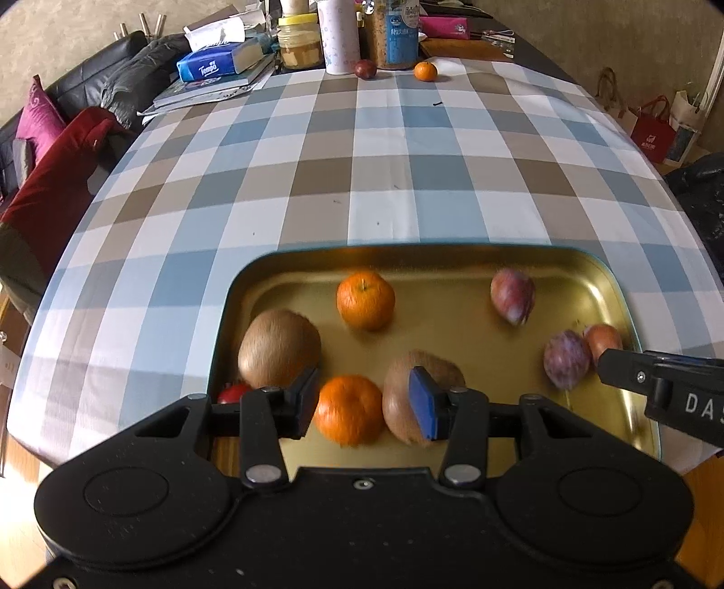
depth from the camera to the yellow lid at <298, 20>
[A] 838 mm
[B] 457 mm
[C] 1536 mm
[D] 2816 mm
B
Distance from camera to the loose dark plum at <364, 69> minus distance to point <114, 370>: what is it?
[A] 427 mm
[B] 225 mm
B
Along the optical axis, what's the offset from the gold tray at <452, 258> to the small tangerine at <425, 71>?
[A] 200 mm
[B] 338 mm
A
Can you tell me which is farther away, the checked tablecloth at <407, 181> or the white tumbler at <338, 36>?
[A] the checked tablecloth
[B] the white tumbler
B
